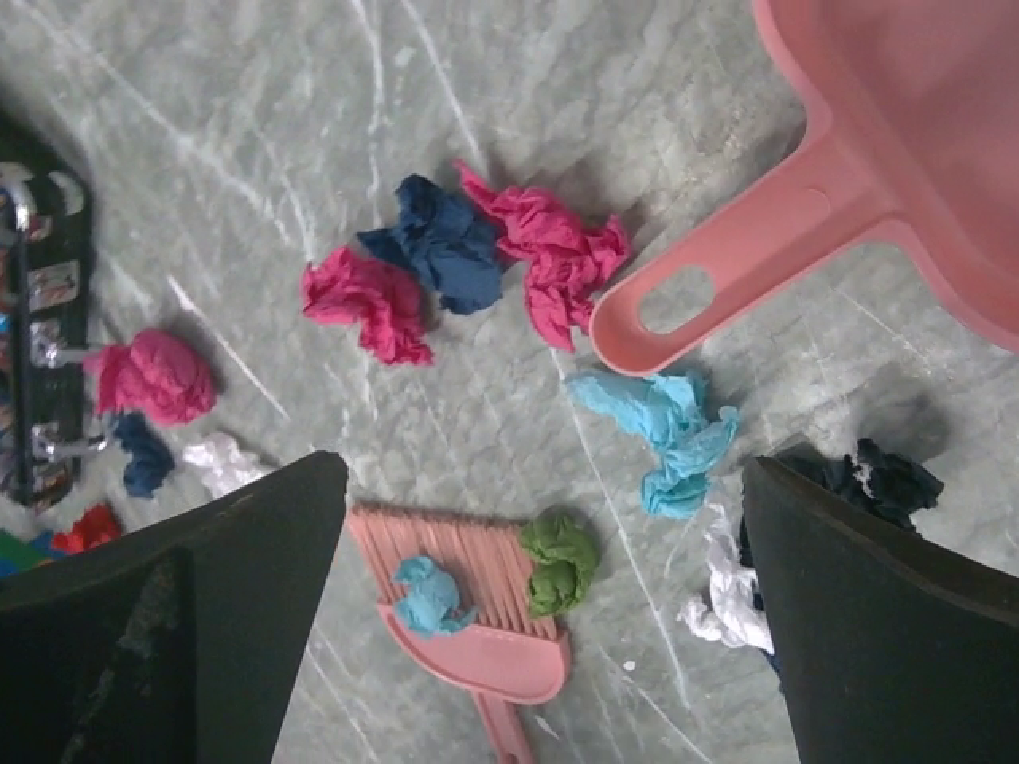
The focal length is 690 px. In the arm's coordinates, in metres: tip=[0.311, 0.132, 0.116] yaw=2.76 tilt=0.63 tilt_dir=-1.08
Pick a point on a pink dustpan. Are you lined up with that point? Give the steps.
Pink dustpan: pixel (1016, 147)
Where the gripper would land if it went straight down: (642, 367)
Gap right in the picture ≈ 0.076 m
Gap up in the picture ≈ 0.057 m
Picture right, in the arm's axes = (cos(yaw), sin(yaw)) = (cos(2.76), sin(2.76)) = (-0.928, 0.372)
Picture up, in the arm's axes = (-sin(yaw), cos(yaw)) = (-0.372, -0.928)
Move = gap right × picture right + gap up × picture up = 0.076 × (-0.928, 0.372) + 0.057 × (-0.372, -0.928) = (-0.092, -0.025) m
New position = tip + move = (0.311, 0.132) + (-0.092, -0.025) = (0.219, 0.107) m
Length of the move = √((-0.092)² + (-0.025)²) = 0.095 m
Lined up (within 0.02 m)? 0.095 ≥ 0.02, so no
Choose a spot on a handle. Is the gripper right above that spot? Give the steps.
Handle: pixel (814, 202)
Where the gripper would land if it went straight down: (642, 367)
Gap right in the picture ≈ 0.036 m
Gap up in the picture ≈ 0.047 m
Picture right, in the arm's axes = (cos(yaw), sin(yaw)) = (cos(2.76), sin(2.76)) = (-0.928, 0.372)
Picture up, in the arm's axes = (-sin(yaw), cos(yaw)) = (-0.372, -0.928)
Move = gap right × picture right + gap up × picture up = 0.036 × (-0.928, 0.372) + 0.047 × (-0.372, -0.928) = (-0.051, -0.030) m
New position = tip + move = (0.311, 0.132) + (-0.051, -0.030) = (0.260, 0.102) m
Length of the move = √((-0.051)² + (-0.030)²) = 0.059 m
Lined up (within 0.02 m)? 0.059 ≥ 0.02, so no
